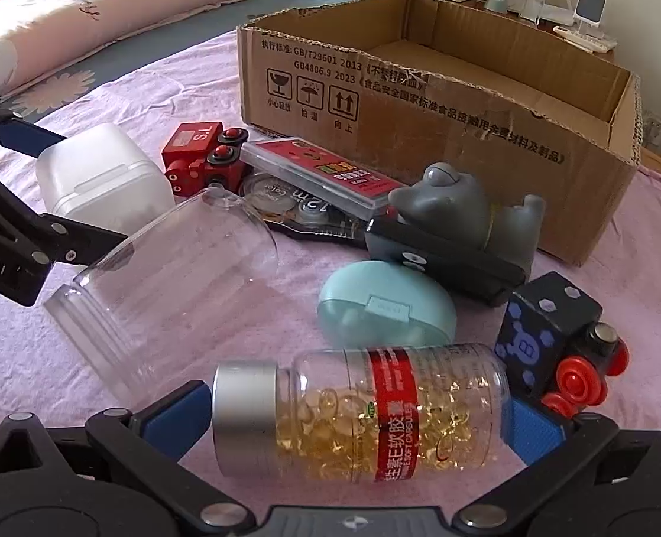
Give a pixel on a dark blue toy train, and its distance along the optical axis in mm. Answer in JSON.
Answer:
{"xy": [553, 341], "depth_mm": 139}

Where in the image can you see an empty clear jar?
[169, 288]

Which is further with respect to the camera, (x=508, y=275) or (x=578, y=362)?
(x=508, y=275)

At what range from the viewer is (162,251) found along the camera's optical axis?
0.170 meters

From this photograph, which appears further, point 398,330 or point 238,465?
point 398,330

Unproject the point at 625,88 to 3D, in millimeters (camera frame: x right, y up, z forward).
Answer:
(272, 173, 317)

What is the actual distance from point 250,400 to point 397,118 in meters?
0.177

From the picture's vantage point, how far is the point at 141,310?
0.516 feet

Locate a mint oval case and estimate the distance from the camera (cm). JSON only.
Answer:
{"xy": [388, 312], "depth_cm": 17.2}

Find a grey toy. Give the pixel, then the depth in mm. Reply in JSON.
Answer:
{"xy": [459, 211], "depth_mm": 178}

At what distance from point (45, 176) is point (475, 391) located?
230 millimetres

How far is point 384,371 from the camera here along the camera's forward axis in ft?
0.394

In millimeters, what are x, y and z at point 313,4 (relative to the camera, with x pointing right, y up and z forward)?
(-43, 577, 835)

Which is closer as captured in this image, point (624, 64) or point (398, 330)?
point (398, 330)

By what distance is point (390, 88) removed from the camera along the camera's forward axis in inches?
8.74

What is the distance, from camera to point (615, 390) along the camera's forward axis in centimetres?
17.2

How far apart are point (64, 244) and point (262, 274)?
94mm

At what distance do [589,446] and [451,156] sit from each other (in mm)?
185

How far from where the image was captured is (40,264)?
123mm

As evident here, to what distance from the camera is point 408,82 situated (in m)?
0.213

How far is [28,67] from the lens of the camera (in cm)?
51.3
